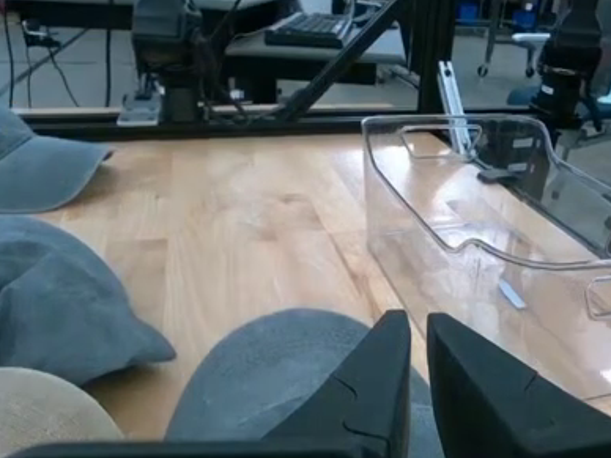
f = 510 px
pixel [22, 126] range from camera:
56 cm
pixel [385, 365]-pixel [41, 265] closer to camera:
pixel [385, 365]
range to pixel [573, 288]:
27 cm
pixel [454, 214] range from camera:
52 cm
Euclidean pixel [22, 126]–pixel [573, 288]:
55 cm
